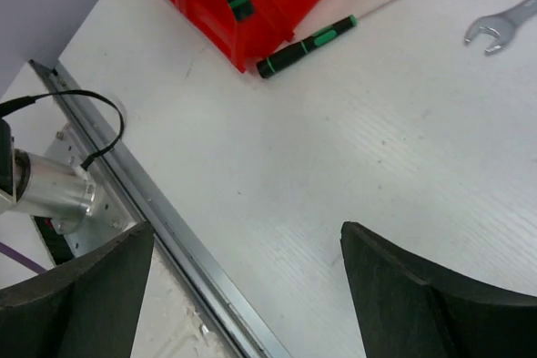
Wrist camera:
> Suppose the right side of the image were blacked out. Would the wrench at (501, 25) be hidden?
yes
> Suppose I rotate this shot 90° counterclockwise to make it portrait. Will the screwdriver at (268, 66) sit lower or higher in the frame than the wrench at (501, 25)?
lower
